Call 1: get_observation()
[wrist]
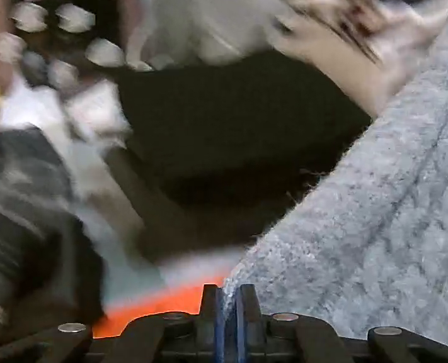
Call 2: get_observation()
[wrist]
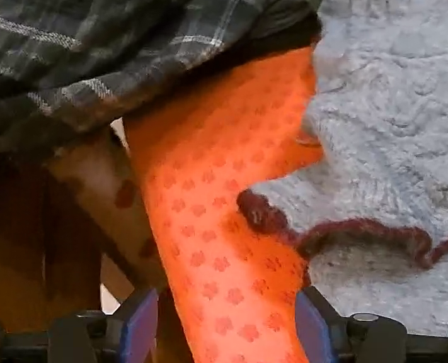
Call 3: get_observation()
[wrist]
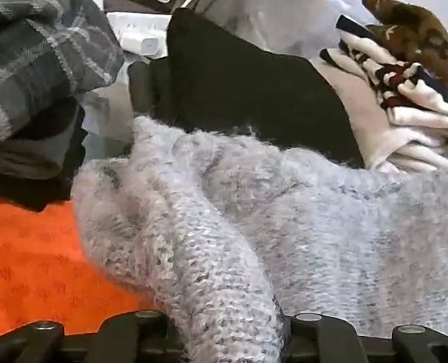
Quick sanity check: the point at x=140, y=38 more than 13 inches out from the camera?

yes

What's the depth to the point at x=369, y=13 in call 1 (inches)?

roughly 17.6 inches

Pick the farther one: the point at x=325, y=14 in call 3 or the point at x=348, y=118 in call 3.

the point at x=325, y=14 in call 3

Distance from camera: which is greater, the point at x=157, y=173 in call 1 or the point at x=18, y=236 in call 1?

the point at x=157, y=173 in call 1

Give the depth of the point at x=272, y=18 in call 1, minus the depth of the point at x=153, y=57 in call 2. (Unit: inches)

11.4 inches

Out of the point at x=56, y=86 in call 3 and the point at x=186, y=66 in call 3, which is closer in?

the point at x=56, y=86 in call 3

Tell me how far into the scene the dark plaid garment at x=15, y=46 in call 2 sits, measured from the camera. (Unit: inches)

roughly 12.2 inches

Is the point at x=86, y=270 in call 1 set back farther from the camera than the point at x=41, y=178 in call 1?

yes

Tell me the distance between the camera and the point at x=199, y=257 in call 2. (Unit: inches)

roughly 13.3 inches

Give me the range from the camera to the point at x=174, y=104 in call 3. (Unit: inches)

roughly 17.6 inches

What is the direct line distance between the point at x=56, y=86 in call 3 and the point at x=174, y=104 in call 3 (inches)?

roughly 6.2 inches

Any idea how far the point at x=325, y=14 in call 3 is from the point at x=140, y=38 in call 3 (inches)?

roughly 11.6 inches

